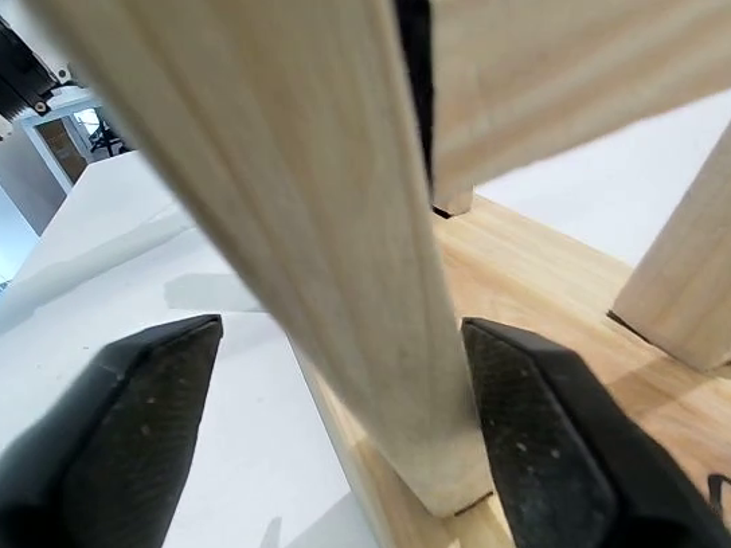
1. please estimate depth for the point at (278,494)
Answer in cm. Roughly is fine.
I'd estimate 14 cm.
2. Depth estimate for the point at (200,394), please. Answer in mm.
86 mm.
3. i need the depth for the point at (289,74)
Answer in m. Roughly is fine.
The camera is 0.04 m from the point at (289,74).
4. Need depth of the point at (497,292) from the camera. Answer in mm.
The point at (497,292) sits about 193 mm away.
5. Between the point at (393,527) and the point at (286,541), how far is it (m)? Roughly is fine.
0.04 m or so.
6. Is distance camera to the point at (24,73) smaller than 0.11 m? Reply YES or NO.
NO
